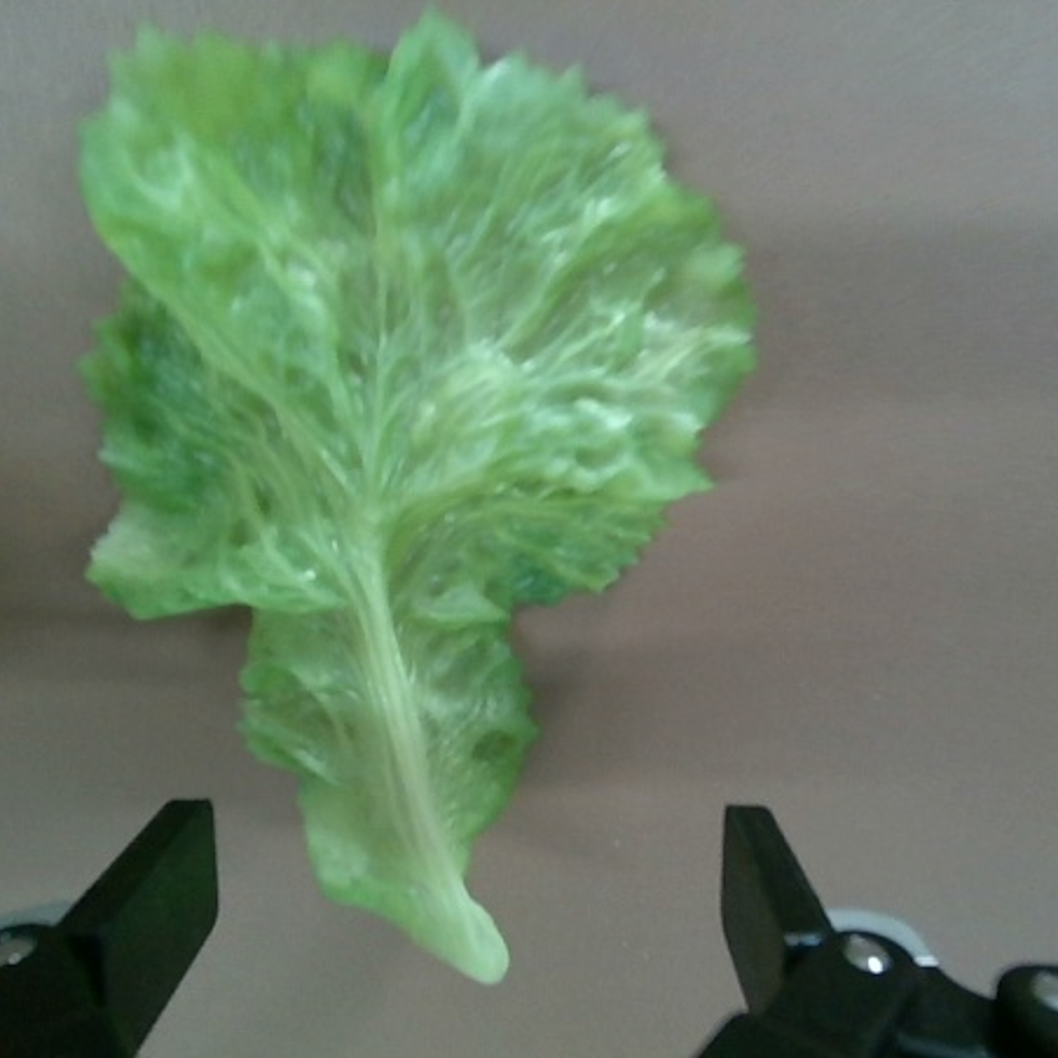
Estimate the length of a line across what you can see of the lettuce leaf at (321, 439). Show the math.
True span ≈ 10.9 cm
Edges: (96, 345), (625, 567)
Span in the image = √((625 − 96)² + (567 − 345)²) = 574 px
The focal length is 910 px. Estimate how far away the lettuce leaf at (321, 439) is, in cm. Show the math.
Distance = focal length × true span / span in the image = 910 × 10.9 / 574 = 17.3 cm
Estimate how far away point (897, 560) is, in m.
0.187
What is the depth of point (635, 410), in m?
0.158
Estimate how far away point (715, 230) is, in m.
0.160
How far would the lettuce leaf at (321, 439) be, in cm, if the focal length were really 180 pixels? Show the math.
Distance = focal length × true span / span in the image = 180 × 10.9 / 574 = 3.4 cm
